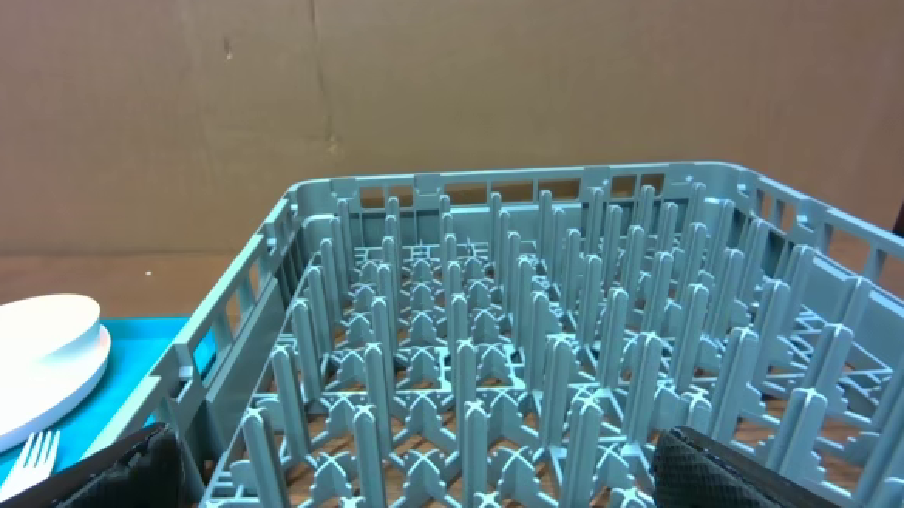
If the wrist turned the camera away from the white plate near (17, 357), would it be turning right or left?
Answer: right
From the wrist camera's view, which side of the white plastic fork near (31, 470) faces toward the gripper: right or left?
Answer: right
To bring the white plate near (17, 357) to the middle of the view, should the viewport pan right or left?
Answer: left
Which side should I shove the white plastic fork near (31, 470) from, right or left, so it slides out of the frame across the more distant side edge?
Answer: left
